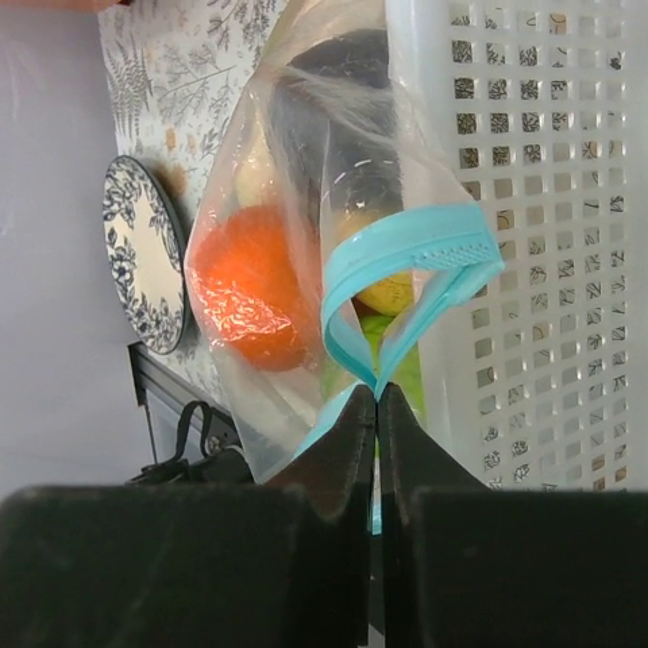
**Please identify which of the white perforated basket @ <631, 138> and the food @ <255, 289> is closest to the gripper fingertips.**
food

